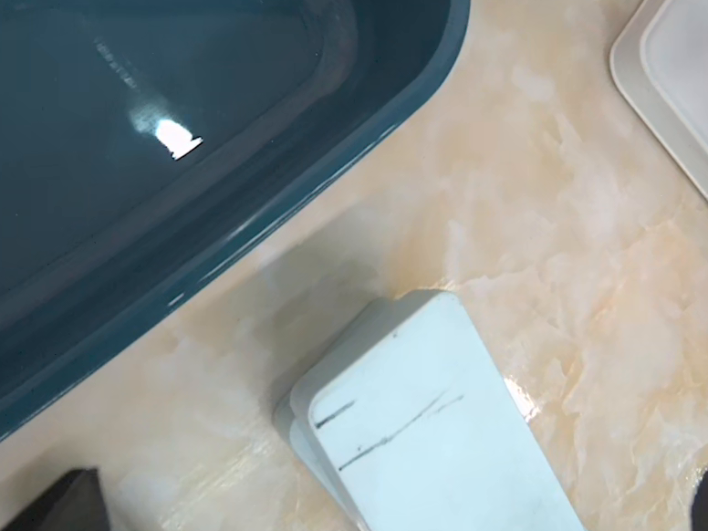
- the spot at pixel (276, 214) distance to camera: 17.1cm
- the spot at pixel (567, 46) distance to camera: 29.2cm
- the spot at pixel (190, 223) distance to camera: 21.6cm
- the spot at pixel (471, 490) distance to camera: 21.8cm
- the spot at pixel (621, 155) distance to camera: 30.4cm
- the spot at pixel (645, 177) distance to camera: 30.9cm
